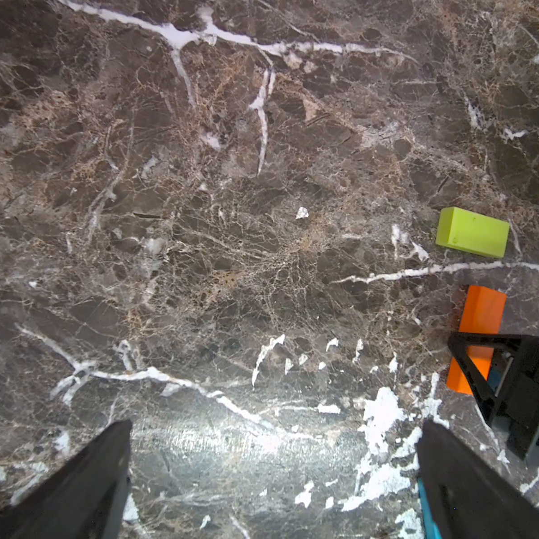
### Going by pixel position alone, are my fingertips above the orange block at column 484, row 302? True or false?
false

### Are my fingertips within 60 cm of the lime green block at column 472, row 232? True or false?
true

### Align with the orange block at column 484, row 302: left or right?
right

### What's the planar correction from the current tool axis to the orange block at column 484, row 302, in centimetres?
right 18.2 cm / down 5.4 cm

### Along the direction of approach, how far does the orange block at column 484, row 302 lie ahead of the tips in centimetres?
16.0 cm

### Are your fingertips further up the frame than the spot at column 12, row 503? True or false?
true

